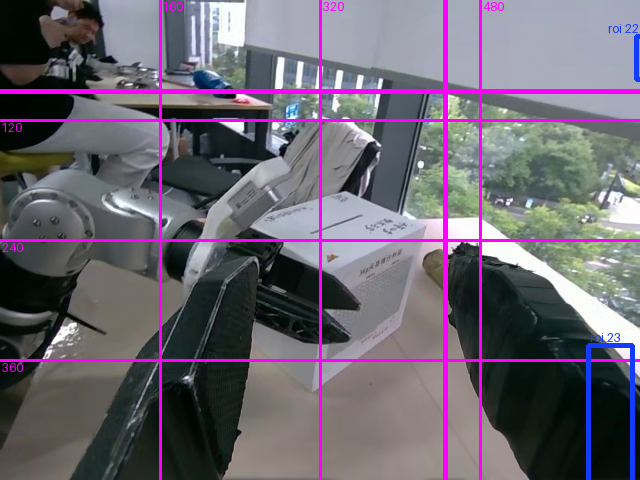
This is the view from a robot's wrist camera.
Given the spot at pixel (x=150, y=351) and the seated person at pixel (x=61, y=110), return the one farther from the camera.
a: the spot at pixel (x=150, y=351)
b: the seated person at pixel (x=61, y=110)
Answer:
b
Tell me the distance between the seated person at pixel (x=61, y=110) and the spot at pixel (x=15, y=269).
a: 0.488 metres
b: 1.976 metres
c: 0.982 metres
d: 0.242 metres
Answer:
c
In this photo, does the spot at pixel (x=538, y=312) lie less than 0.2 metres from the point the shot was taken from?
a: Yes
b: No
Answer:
a
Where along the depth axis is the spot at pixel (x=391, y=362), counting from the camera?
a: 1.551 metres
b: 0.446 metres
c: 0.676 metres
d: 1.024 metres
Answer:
b
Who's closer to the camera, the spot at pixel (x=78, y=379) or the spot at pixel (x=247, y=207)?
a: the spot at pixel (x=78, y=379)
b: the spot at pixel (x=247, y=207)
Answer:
b
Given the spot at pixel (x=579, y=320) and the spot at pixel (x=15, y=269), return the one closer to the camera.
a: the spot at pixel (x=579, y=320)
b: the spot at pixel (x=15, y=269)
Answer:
a
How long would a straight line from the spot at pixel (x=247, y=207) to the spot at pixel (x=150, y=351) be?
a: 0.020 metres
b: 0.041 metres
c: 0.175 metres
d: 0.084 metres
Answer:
c
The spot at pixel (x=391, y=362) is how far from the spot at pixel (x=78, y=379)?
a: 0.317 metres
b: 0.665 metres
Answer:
a
